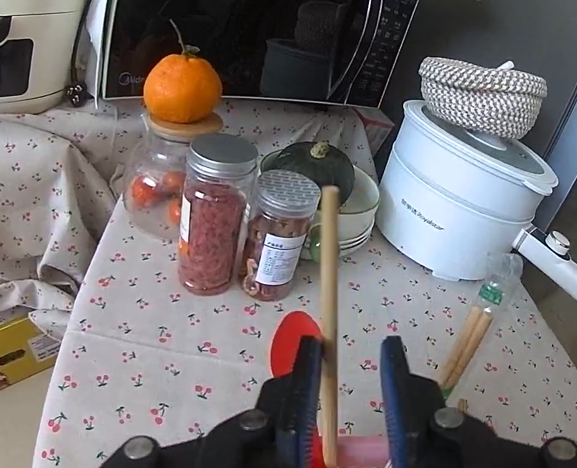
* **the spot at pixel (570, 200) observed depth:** 528 mm
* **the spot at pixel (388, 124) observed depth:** 746 mm
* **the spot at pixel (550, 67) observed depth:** 480 mm
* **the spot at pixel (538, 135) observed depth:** 527 mm
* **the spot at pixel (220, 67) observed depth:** 456 mm
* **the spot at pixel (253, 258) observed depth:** 350 mm
